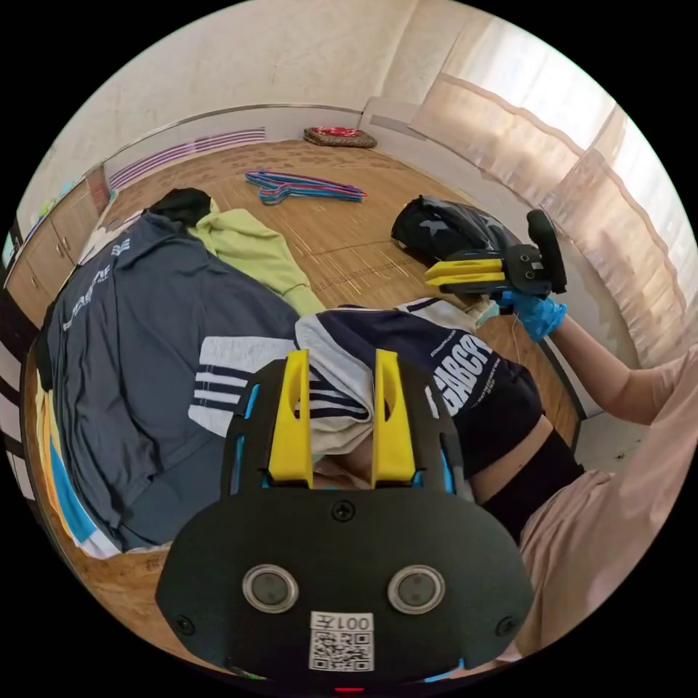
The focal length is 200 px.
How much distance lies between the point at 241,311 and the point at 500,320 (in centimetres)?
181.6

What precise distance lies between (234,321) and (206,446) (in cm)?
17.7

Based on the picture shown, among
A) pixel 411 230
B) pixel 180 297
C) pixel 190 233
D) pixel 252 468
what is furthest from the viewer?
pixel 411 230

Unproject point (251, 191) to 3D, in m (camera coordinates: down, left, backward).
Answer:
(-0.602, 0.375, -0.560)

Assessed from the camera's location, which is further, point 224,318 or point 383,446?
point 224,318

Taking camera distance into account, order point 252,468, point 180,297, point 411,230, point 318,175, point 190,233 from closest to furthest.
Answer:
point 252,468
point 180,297
point 190,233
point 411,230
point 318,175

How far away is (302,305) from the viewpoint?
327 millimetres

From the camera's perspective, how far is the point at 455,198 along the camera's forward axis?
1.01m

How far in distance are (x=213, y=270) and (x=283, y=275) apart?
13.6 centimetres

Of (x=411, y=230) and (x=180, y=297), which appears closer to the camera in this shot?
(x=180, y=297)

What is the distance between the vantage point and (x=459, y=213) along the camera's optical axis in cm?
39.3

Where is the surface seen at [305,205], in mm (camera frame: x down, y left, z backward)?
(-481, 153, -552)

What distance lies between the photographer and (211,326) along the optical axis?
25.3 centimetres

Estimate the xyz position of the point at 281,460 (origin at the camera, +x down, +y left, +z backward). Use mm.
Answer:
(38, 25, -64)

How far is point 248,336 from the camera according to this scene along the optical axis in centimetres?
26.5

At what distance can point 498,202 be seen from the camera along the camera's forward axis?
97.9 cm

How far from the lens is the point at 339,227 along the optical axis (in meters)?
0.51

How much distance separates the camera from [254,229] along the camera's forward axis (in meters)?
0.39

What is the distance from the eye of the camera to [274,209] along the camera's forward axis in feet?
1.68

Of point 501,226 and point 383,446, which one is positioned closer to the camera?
point 383,446

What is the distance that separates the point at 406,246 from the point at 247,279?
1.403ft

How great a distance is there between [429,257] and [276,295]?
0.45 m

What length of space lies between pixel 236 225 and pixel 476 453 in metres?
0.65
